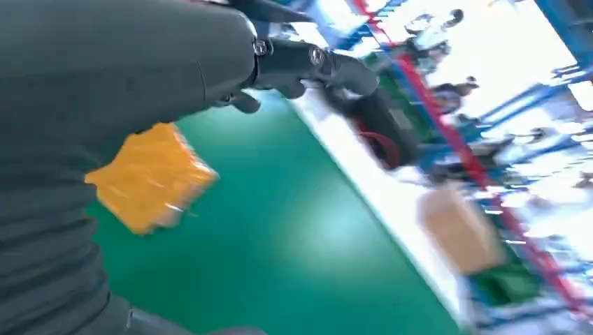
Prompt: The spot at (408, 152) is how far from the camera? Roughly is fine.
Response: 35 in.

